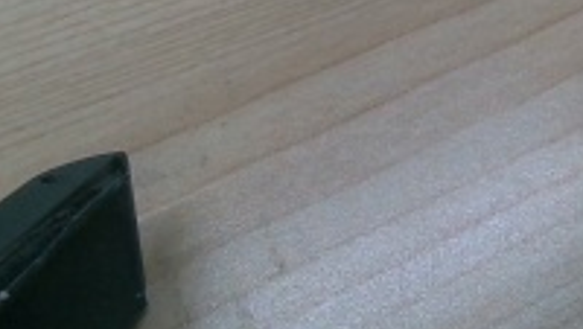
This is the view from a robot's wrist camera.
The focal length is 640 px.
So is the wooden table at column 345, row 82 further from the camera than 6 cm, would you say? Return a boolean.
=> true
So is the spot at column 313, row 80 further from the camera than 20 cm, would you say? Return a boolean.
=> false
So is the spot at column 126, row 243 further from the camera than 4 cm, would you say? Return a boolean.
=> true
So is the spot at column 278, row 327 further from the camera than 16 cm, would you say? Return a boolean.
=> false
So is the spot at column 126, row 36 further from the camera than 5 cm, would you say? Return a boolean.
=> true
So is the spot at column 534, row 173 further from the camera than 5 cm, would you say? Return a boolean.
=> true
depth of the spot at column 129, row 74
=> 12.0 cm
